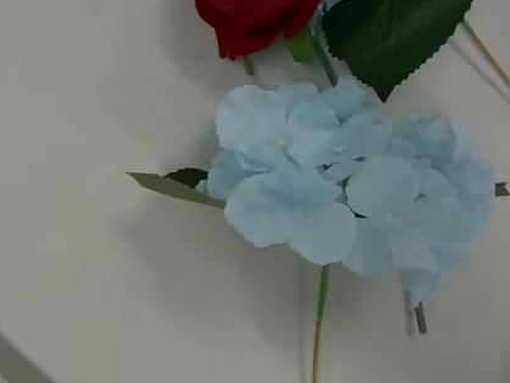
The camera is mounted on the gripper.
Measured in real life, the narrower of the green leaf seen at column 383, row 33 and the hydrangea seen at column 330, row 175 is the green leaf.
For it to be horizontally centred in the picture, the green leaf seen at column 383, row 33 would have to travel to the left.
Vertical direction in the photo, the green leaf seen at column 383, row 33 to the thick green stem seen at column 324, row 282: down.
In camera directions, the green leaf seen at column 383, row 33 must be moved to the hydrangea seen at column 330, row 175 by 36 mm to the left, 83 mm down and 25 mm back.
